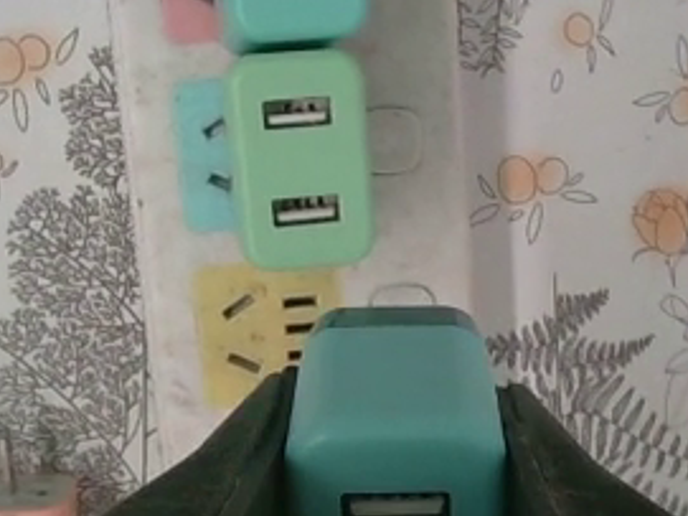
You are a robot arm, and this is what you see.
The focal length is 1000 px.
Which direction on screen, down or up, brings the teal socket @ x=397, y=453 to the plug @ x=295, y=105?
Answer: up
Considering the gripper fingers open to 50 mm, is the plug narrow enough to fit between them? Yes or no?
Answer: yes
The teal socket is fixed in place. Closer to the camera or farther from it: which way does the plug have to go to reach it?
Answer: closer
